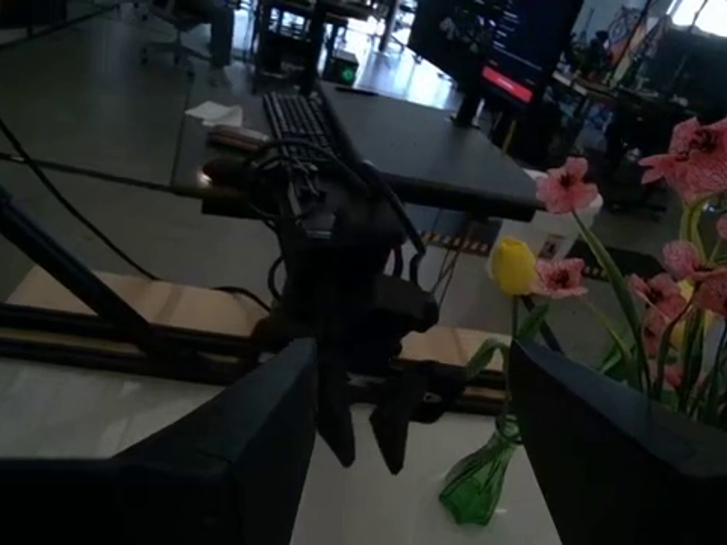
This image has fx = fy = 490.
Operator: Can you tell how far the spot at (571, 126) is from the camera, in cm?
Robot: around 442.7 centimetres
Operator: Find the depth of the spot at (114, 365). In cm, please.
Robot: around 55.9 centimetres
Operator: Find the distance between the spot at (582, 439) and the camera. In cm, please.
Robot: around 7.5 centimetres
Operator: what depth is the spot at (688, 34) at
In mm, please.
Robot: around 4172 millimetres
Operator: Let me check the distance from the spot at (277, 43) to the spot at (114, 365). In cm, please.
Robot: around 343.1 centimetres
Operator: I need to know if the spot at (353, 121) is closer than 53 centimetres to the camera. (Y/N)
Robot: N
